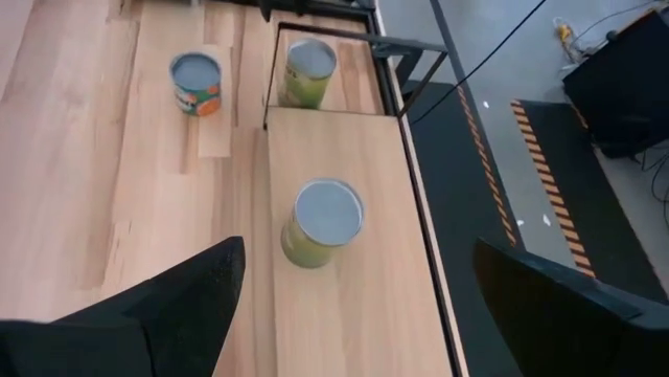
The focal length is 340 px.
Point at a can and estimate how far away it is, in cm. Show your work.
Pixel: (324, 224)
Opposite edges: (292, 209), (351, 239)
Size in pixels = sqrt((351 - 292)^2 + (239 - 209)^2) = 66 px
Actual size ≈ 6.1 cm
Depth = focal length * actual size / size in pixels = 340 * 6.1 / 66 = 31.4 cm
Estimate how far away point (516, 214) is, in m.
1.696
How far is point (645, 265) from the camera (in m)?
1.798
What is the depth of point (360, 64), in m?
0.616
